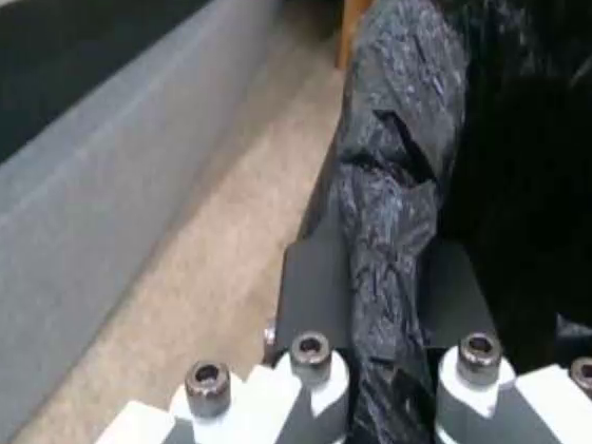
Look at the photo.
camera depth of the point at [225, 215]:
74.6 cm
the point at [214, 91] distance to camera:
77.9 cm
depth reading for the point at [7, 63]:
42.4 cm
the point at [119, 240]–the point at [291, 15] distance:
72.7 cm
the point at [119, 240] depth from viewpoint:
60.3 cm
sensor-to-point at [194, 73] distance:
70.0 cm
